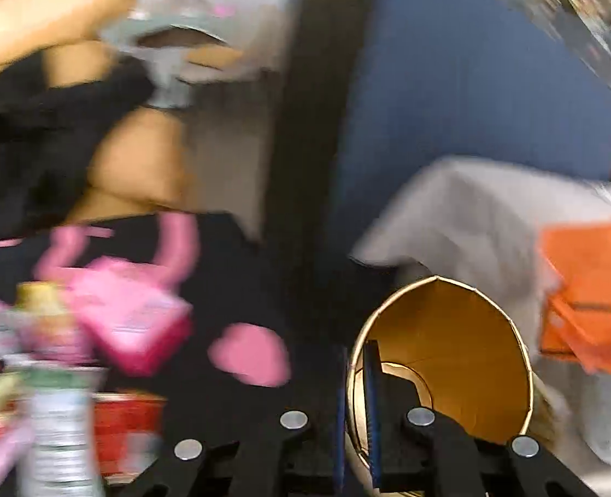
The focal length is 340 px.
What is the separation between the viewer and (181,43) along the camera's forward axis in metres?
1.916

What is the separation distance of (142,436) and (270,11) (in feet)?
7.262

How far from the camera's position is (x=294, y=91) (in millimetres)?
634

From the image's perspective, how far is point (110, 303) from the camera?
10.67 inches

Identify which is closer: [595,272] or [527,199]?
[595,272]

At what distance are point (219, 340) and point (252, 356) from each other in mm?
38

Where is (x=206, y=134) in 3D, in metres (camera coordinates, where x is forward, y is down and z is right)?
(2.155, -0.785, -0.695)

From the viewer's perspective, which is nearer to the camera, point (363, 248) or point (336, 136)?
point (336, 136)

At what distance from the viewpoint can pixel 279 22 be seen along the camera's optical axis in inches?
72.80

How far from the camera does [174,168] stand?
0.492 metres

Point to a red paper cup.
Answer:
(442,357)

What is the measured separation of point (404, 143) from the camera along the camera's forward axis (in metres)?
0.441

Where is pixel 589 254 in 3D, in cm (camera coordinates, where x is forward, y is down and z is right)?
(19.5, 0.0, 22.2)

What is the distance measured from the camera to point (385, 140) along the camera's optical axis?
0.431 metres

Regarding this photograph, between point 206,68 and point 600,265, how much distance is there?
211.9 centimetres

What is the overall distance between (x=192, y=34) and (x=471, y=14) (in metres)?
2.149

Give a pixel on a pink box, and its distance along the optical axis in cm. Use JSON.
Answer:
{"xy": [131, 313], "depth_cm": 27.0}

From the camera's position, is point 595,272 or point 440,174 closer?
point 595,272

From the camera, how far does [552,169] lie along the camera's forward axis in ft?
1.855
